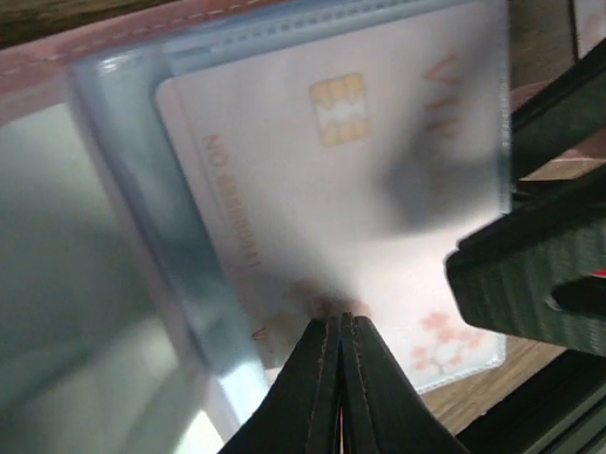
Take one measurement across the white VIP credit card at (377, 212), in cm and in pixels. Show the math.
True span ≈ 5.7 cm
Opposite edges: (217, 253), (506, 180)
Apparent span = √((506 − 217)² + (253 − 180)²) = 298 px
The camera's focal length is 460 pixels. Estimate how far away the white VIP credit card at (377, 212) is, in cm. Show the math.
Depth = focal length × true span / apparent span = 460 × 5.7 / 298 = 8.8 cm
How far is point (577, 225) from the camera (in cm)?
6.1
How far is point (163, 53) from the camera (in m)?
0.07
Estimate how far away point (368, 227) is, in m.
0.09
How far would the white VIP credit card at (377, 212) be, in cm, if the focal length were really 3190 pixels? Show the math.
Depth = focal length × true span / apparent span = 3190 × 5.7 / 298 = 61.0 cm
